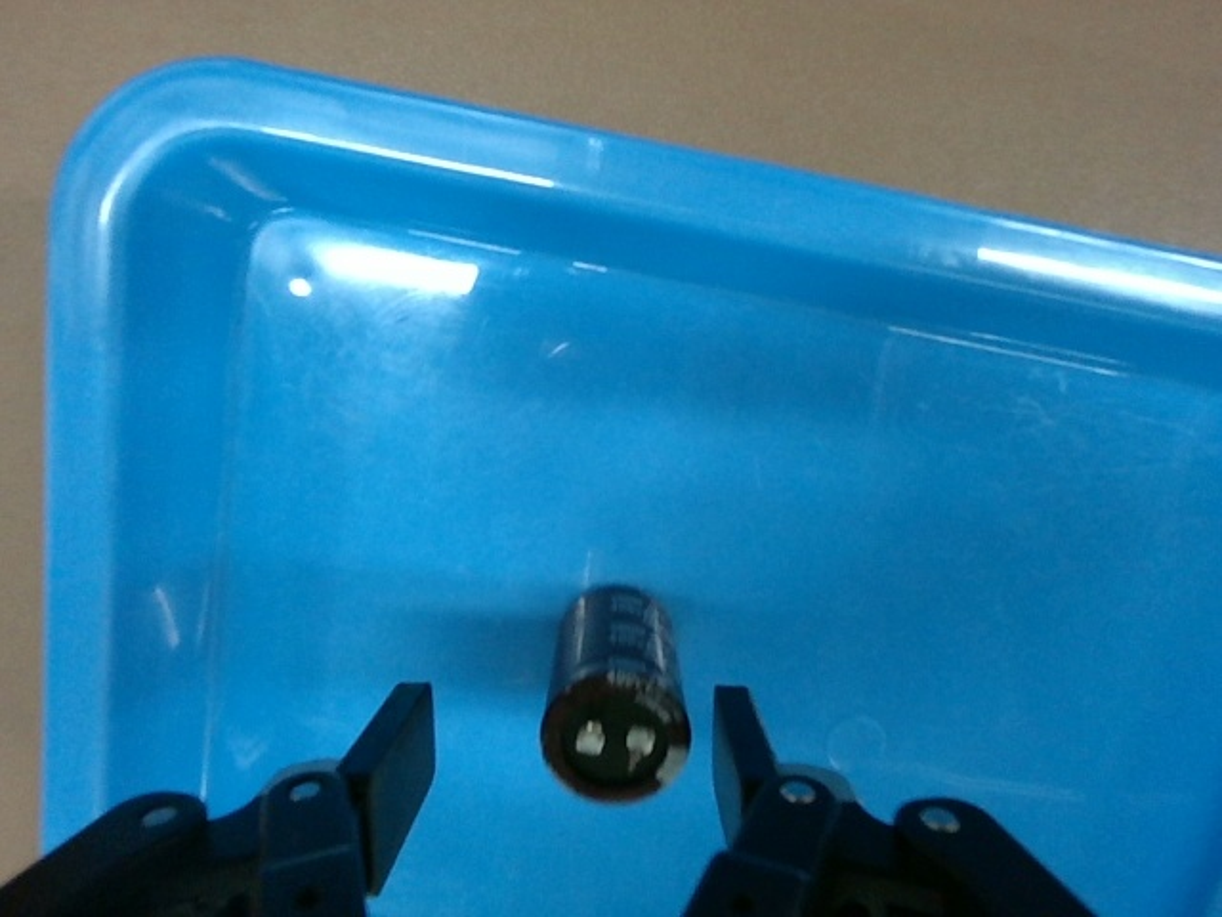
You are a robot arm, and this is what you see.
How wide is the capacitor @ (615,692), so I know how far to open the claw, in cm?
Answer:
2.7 cm
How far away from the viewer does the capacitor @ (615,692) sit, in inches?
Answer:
5.7 in
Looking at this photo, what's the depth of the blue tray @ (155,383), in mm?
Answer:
157 mm
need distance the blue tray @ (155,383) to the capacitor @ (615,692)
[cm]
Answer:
11.7 cm
